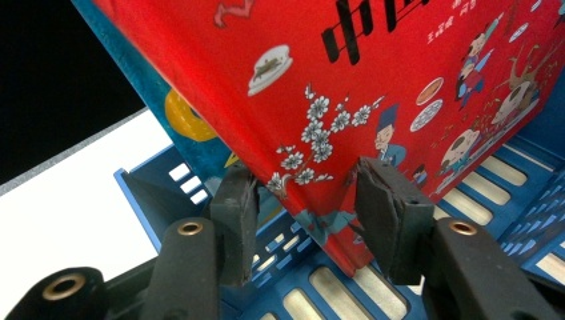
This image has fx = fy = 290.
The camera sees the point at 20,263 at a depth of 25 cm.
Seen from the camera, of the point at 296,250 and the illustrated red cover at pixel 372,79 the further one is the point at 296,250.
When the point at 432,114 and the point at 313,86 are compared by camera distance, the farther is the point at 432,114.
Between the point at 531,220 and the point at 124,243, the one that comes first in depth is the point at 531,220.
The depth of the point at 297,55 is 6 cm.
